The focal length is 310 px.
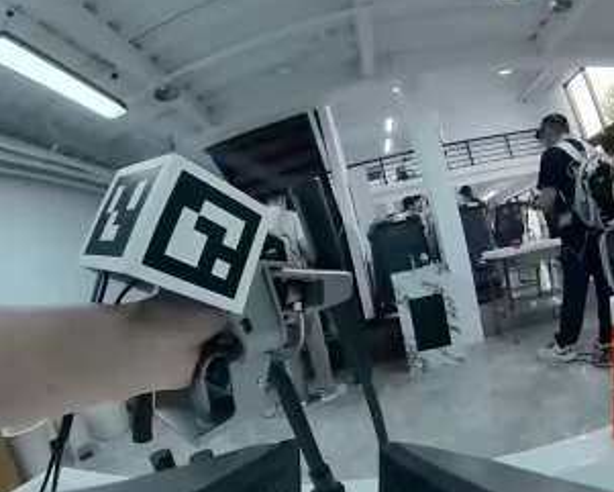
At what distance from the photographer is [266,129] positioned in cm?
487.4

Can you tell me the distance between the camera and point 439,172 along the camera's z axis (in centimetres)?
373.4

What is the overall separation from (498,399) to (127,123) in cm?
557.2

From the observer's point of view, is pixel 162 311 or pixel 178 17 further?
pixel 178 17

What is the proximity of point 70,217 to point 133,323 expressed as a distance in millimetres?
5485

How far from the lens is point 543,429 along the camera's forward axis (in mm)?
1498

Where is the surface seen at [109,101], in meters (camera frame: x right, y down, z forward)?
(-2.107, -1.570, 2.905)

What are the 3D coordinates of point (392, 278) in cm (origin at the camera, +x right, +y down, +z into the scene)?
(94.3, 35.3, 330.0)

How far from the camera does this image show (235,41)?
3294 millimetres

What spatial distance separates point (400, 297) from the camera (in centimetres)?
325.4

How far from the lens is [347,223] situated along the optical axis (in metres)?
4.50

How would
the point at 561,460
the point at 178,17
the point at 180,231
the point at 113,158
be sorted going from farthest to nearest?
1. the point at 113,158
2. the point at 178,17
3. the point at 561,460
4. the point at 180,231

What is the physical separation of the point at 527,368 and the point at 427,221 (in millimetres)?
2426

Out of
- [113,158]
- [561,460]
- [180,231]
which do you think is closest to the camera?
[180,231]

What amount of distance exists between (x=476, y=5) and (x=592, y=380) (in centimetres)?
430.3

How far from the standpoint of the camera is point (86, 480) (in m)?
0.72

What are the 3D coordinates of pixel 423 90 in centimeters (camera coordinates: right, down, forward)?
(155.0, -215.6, 387.8)

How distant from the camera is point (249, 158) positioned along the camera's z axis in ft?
17.90

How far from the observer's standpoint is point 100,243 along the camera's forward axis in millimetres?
192

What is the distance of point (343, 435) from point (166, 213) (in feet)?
8.65

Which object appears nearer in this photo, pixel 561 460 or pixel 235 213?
pixel 235 213

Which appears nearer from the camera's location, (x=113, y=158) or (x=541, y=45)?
(x=541, y=45)

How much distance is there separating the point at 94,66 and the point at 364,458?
4.62 m
